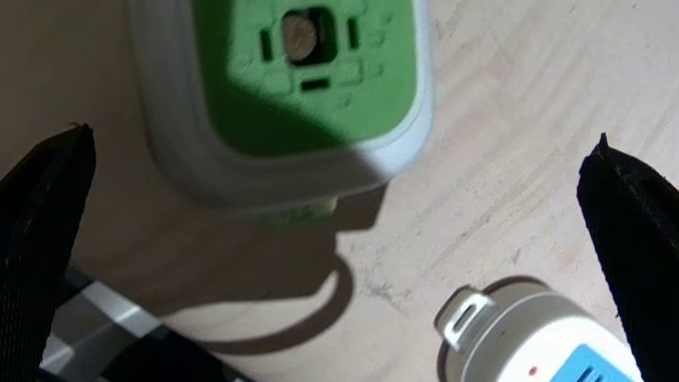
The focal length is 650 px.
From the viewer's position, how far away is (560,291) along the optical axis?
0.828 feet

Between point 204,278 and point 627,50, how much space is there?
0.17 m

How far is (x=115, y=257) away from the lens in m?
0.19

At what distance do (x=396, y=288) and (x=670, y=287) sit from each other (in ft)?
0.43

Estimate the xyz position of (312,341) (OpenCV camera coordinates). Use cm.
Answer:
(-1.0, 5.1, 22.4)

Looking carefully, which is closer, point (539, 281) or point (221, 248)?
point (221, 248)

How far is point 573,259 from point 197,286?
0.14 metres

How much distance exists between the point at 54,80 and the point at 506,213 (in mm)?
155

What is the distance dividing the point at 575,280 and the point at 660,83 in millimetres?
78

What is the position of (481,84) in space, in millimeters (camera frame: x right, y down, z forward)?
(46, -35, 220)

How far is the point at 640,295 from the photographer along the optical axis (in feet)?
0.36

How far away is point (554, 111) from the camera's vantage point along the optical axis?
0.765 feet

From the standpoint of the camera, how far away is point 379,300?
227 millimetres

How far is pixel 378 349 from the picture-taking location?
0.23m

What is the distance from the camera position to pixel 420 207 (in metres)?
0.22

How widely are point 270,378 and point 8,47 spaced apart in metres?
0.14

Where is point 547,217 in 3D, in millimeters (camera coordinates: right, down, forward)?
(74, 9, 242)

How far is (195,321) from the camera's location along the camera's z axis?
21.0cm

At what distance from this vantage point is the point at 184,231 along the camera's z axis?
19.7 centimetres
